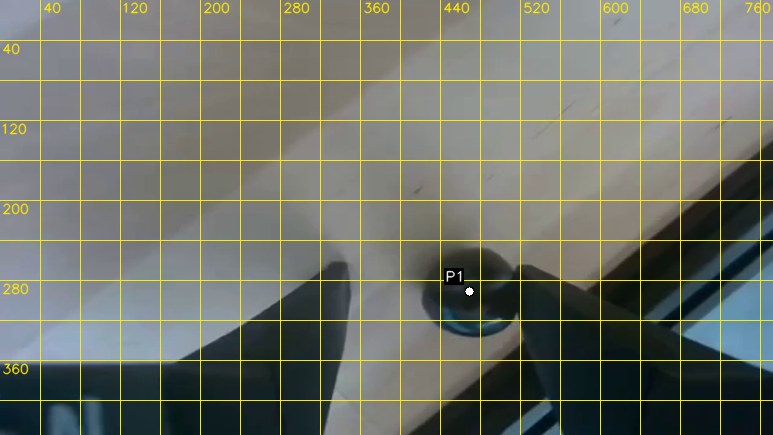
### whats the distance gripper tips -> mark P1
2.0 cm.

